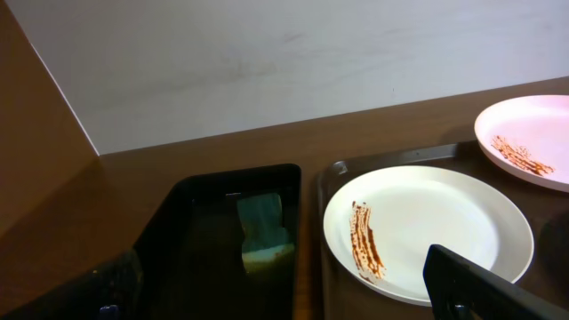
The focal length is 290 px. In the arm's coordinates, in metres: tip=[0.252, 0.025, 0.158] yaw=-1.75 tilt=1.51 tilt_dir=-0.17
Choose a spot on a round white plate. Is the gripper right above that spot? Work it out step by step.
Round white plate: at (436, 207)
Going straight down, the gripper lands: below the image
Offset right in the image ≈ 0.141 m
Offset up in the image ≈ 0.189 m
Image right, in the arm's axes = (cos(yaw), sin(yaw)) = (cos(-1.75), sin(-1.75)) = (-0.178, -0.984)
Image up, in the arm's axes = (-sin(yaw), cos(yaw)) = (0.984, -0.178)
Move = offset right * image right + offset up * image up = 0.141 * (-0.178, -0.984) + 0.189 * (0.984, -0.178) = (0.161, -0.172) m
New position = tip + move = (0.252, 0.025) + (0.161, -0.172) = (0.413, -0.147) m
Distance to move = sqrt(0.161^2 + (-0.172)^2) = 0.236 m
Lined up (within 0.02 m)? 0.236 >= 0.02, so no
